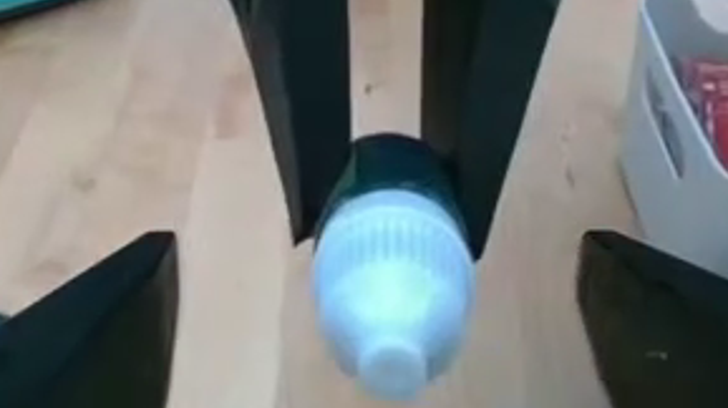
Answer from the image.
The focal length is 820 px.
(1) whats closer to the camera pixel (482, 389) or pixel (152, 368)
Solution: pixel (152, 368)
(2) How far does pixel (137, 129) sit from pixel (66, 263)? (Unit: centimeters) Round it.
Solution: about 9 cm
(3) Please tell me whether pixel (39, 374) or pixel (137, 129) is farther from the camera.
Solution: pixel (137, 129)
